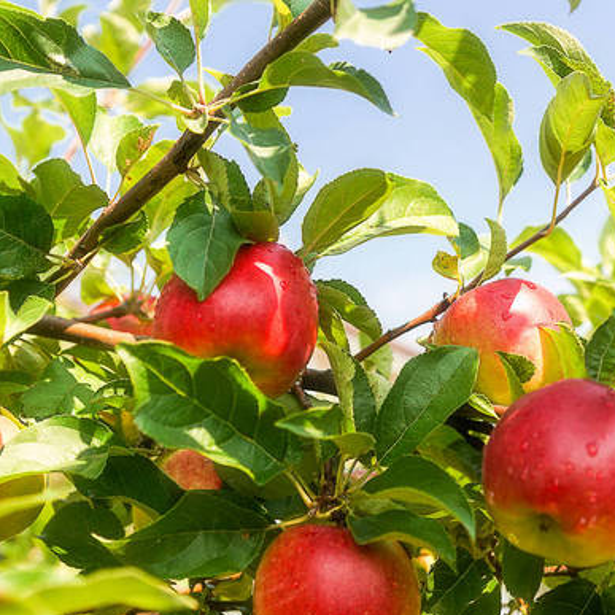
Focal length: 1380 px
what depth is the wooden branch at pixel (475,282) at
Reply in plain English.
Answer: Approximately 659 millimeters.
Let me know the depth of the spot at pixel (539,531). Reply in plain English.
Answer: Around 497 millimeters.
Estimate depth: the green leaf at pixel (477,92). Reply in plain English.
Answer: About 590 millimeters from the camera.
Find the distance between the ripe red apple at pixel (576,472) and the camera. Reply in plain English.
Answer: Maybe 479 millimeters.
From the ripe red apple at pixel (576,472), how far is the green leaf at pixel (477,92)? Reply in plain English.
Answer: Around 192 millimeters, point to point.
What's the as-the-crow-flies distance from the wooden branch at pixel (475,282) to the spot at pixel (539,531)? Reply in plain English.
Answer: That's roughly 192 millimeters.
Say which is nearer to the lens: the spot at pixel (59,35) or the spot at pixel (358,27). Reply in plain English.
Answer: The spot at pixel (358,27) is nearer.
